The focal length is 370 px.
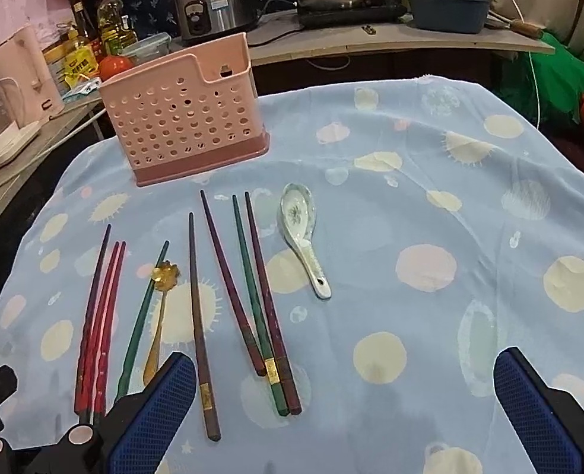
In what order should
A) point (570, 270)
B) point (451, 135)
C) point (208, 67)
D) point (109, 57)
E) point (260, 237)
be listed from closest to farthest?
point (570, 270)
point (260, 237)
point (451, 135)
point (208, 67)
point (109, 57)

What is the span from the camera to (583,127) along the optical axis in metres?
0.743

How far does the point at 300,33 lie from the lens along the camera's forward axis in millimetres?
846

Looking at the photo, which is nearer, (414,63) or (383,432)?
(383,432)

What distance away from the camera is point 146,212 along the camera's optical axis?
407 mm

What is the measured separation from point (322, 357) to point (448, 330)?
8.6 cm

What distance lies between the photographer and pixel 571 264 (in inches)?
8.67

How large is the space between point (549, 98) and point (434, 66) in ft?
1.076

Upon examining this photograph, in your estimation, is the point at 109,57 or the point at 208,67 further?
the point at 109,57

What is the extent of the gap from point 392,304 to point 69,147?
743 mm

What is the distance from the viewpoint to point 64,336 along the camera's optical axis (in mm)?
296

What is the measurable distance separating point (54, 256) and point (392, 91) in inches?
19.35

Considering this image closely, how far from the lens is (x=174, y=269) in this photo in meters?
0.316

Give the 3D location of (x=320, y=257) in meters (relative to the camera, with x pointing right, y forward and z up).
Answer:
(0.023, 0.299, -0.016)

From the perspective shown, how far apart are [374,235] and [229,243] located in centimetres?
13.1

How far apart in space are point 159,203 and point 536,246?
390 millimetres

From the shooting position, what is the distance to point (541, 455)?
6.2 cm

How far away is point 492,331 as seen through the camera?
21.1cm

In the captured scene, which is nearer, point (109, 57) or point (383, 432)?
point (383, 432)

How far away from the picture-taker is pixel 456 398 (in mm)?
187

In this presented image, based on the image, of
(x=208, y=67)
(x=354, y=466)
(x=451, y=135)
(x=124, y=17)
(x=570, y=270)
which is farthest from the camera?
(x=124, y=17)

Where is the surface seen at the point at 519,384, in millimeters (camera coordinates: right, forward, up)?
(61, 81, -40)

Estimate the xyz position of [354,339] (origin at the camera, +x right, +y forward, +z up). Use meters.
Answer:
(0.040, 0.236, -0.068)
